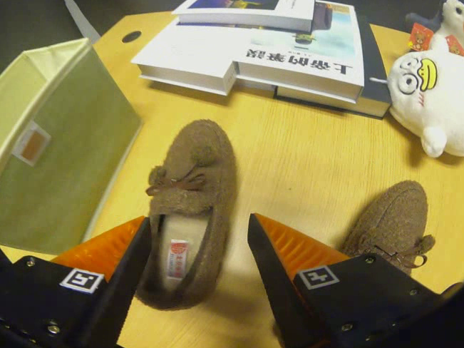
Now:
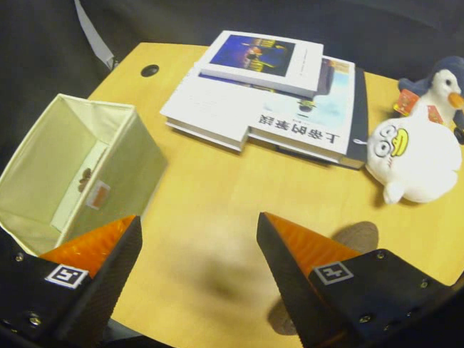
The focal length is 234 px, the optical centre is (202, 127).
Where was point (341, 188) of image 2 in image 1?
[365, 142]
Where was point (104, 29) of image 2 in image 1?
[88, 7]
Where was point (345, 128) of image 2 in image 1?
[356, 59]
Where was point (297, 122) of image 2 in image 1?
[295, 53]
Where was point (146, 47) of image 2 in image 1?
[130, 18]
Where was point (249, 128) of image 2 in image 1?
[235, 64]
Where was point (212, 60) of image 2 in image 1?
[191, 5]
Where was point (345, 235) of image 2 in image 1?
[383, 202]
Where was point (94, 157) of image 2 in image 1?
hidden
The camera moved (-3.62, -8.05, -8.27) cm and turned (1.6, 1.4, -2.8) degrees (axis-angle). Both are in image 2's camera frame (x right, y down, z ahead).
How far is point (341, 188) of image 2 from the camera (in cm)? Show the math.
In image 1: (365, 142)
Lens distortion: too large to triangulate
Estimated depth ≈ 33.1 cm
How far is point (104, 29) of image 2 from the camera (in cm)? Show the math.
In image 1: (88, 7)
Lens distortion: too large to triangulate
Estimated depth ≈ 83.2 cm
